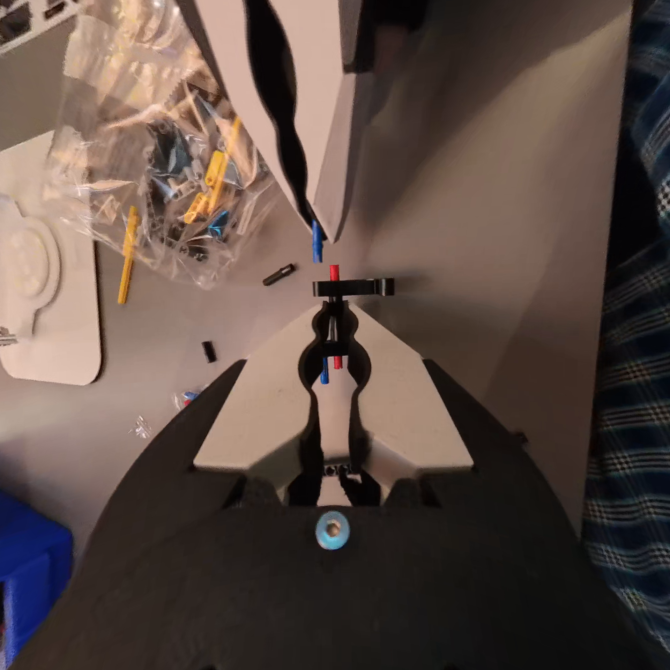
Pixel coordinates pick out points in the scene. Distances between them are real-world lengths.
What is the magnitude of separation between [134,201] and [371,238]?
7.55 inches

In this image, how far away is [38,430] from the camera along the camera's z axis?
0.295 metres

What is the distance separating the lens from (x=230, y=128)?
176mm

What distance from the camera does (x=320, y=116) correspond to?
0.309ft

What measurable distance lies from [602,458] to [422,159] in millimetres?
179

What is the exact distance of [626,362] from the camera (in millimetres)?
139

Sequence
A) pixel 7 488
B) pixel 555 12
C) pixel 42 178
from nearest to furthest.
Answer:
pixel 555 12
pixel 42 178
pixel 7 488

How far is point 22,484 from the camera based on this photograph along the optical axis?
1.031 feet

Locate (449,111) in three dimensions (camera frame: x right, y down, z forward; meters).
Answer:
(0.058, -0.113, 0.142)

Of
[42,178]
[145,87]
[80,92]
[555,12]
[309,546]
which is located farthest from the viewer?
[42,178]

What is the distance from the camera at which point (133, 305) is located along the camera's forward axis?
0.232 meters

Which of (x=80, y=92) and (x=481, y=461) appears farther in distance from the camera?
(x=80, y=92)

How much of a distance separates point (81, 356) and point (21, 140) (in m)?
0.219

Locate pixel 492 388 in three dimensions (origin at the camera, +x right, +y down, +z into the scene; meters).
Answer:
(0.080, 0.027, 0.144)

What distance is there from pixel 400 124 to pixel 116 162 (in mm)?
209

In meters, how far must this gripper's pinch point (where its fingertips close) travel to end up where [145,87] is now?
0.174

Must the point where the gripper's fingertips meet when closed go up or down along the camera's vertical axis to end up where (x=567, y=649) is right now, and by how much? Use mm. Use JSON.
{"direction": "down", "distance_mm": 57}

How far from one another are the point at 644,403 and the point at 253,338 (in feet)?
0.700

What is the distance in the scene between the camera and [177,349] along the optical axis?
0.218 metres

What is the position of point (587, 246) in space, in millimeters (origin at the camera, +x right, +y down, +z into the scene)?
(113, -40, 126)

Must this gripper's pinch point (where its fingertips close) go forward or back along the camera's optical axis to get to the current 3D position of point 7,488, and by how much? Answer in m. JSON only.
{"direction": "forward", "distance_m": 0.175}

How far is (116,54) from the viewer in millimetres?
174

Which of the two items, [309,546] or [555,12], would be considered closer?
[309,546]

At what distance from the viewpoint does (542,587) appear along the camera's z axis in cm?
4.3

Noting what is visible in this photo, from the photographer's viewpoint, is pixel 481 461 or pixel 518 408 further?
pixel 518 408

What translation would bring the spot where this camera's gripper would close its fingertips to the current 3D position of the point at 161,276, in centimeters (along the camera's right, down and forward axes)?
(-13.6, -3.0, 6.8)

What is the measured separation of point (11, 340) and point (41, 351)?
0.88 inches
